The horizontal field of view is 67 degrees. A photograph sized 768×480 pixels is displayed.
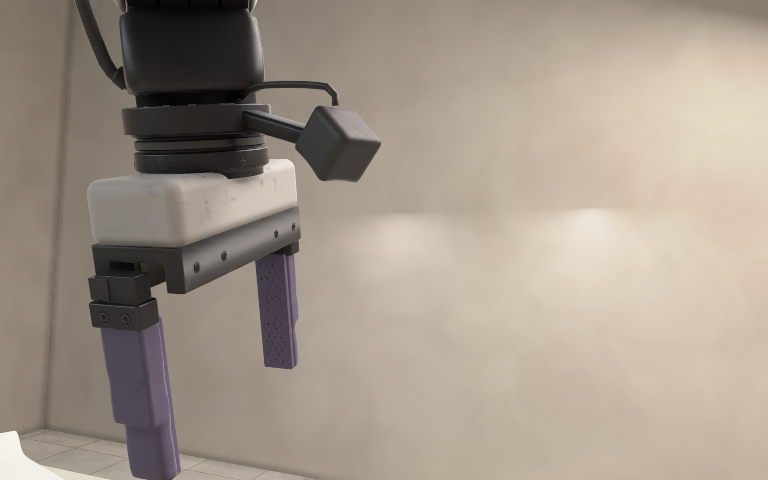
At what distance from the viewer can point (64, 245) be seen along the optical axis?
10.710ft

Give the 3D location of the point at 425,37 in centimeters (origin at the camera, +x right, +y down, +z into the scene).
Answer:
(18.7, -91.0, 261.8)

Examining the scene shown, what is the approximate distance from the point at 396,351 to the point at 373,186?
752 mm

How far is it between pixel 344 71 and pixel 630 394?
186.7 centimetres

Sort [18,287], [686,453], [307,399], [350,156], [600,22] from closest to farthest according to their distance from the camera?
[350,156]
[686,453]
[600,22]
[307,399]
[18,287]

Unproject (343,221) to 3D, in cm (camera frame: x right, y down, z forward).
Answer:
(-18.8, -8.6, 270.6)

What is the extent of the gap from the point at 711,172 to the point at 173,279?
7.846 feet

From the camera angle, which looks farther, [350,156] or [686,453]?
[686,453]

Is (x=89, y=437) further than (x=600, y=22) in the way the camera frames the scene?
Yes

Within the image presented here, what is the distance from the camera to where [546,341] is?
7.806 feet

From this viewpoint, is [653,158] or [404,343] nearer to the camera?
[653,158]

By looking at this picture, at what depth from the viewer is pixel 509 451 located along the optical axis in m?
2.41

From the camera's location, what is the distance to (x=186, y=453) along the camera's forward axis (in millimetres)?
2928

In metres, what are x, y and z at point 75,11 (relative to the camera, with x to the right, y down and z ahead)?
(-1.761, -1.305, 3.325)

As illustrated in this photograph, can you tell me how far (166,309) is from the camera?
3.01 m

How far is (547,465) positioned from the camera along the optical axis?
2354mm

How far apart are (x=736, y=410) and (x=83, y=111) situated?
346.2 centimetres

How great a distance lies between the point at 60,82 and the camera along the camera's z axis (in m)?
3.29

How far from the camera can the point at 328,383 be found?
269.0 centimetres

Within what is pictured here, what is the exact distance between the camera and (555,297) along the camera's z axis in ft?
7.80

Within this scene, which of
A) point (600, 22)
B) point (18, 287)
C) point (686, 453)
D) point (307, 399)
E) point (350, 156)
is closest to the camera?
point (350, 156)

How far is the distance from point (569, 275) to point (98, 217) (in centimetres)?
229.3

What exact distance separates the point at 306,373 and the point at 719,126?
79.38 inches
